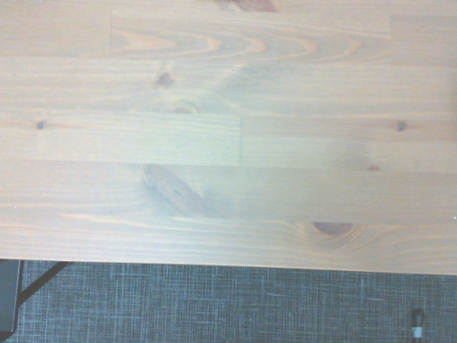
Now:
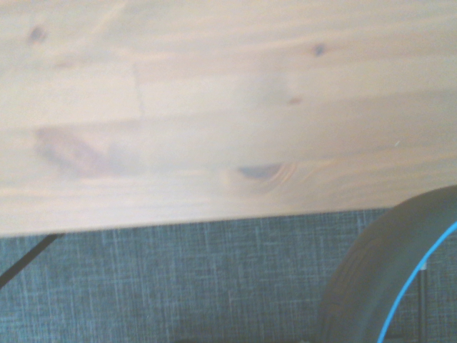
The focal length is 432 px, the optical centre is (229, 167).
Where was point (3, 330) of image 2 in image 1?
out of view
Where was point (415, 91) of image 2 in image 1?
out of view
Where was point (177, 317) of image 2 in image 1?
out of view
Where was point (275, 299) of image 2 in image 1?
out of view
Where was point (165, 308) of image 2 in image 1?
out of view
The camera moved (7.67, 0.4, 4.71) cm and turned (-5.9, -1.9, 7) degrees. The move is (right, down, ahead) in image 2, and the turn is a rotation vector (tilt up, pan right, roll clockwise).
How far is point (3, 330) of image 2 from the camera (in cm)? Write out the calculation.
In image 1: out of view, so can't triangulate
Depth by eye ≈ 115.0 cm
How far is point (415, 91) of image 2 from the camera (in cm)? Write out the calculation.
In image 1: out of view, so can't triangulate
Depth by eye ≈ 31.8 cm
